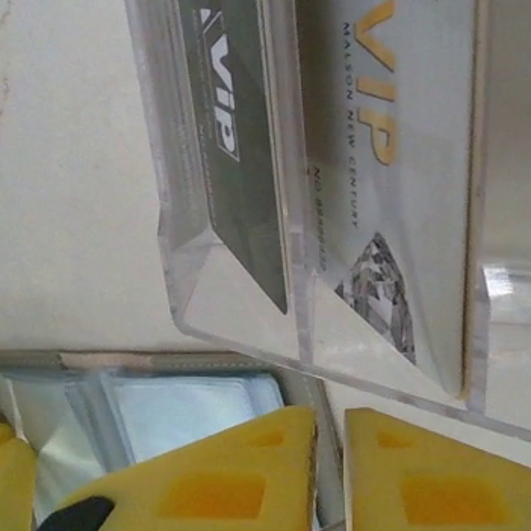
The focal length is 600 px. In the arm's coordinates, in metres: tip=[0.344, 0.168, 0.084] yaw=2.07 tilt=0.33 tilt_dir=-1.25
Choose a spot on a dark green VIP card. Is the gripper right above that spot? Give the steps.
Dark green VIP card: at (221, 115)
Where the gripper would land: (415, 250)
Offset right in the picture ~ -0.039 m
Offset up in the picture ~ 0.039 m
Picture right, in the arm's axes = (cos(yaw), sin(yaw)) = (cos(2.07), sin(2.07)) = (-0.479, 0.878)
Picture up, in the arm's axes = (-sin(yaw), cos(yaw)) = (-0.878, -0.479)
Move = offset right * picture right + offset up * picture up = -0.039 * (-0.479, 0.878) + 0.039 * (-0.878, -0.479) = (-0.016, -0.053) m
Goal = tip + move = (0.344, 0.168) + (-0.016, -0.053) = (0.328, 0.115) m
Length of the move = sqrt((-0.016)**2 + (-0.053)**2) = 0.055 m
Lined up (within 0.02 m)? 0.055 >= 0.02, so no
